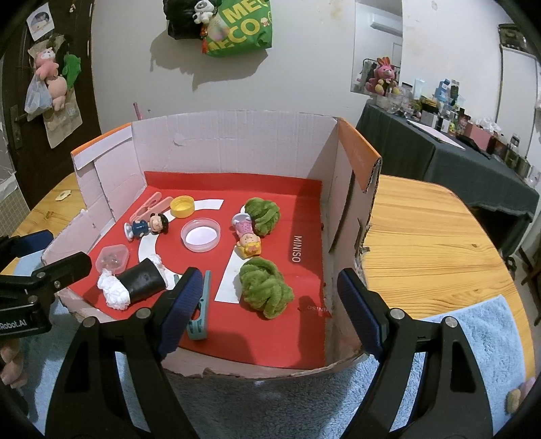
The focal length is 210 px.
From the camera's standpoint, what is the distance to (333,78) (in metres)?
0.813

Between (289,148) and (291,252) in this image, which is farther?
(289,148)

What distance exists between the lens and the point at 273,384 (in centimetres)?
10.1

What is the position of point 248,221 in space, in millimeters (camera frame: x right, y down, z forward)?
(-18, 1, 196)

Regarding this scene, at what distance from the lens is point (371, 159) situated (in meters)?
0.096

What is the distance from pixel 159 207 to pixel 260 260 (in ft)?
0.506

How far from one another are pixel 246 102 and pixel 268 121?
91.2 centimetres

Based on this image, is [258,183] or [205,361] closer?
[205,361]

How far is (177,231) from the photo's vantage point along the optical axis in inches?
8.15

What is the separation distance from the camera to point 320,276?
6.41 inches

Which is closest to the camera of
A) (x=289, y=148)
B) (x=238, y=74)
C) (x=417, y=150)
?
(x=289, y=148)

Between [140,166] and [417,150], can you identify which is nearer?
[140,166]

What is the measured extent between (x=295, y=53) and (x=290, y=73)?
0.108 m

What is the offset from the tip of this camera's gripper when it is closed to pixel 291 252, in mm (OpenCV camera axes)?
(20, -8, 56)

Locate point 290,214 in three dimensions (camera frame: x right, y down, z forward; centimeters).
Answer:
(2.4, -0.6, 22.4)

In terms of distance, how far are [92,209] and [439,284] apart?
1.267 feet

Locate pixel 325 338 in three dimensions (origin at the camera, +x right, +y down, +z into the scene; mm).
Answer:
(38, 79, 120)

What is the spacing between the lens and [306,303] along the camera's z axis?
0.143 m

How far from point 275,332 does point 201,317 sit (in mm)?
51

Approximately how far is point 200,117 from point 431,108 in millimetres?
1007

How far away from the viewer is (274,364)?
107 millimetres

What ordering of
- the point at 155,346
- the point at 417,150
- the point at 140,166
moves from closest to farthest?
the point at 155,346, the point at 140,166, the point at 417,150

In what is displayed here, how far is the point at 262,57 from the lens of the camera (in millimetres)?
789

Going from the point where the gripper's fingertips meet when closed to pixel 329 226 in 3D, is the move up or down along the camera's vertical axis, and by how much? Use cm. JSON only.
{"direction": "up", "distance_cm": 3.0}

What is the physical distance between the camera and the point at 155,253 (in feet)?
0.596

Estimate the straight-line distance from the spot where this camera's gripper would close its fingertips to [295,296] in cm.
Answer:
3.4

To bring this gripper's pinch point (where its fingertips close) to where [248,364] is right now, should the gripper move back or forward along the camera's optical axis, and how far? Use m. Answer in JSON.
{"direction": "back", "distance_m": 0.021}
